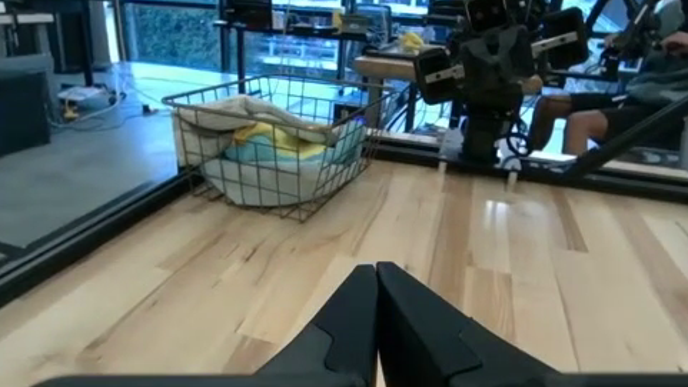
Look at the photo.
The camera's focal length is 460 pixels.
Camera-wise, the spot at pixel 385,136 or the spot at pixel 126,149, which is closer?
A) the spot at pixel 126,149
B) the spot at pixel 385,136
B
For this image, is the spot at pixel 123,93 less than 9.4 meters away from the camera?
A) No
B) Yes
B
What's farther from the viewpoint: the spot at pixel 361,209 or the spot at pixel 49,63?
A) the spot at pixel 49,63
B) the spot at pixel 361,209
A
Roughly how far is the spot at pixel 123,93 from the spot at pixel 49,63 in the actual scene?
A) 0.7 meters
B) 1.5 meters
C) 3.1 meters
A
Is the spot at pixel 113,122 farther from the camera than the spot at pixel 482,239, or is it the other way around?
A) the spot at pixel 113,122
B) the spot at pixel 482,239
A
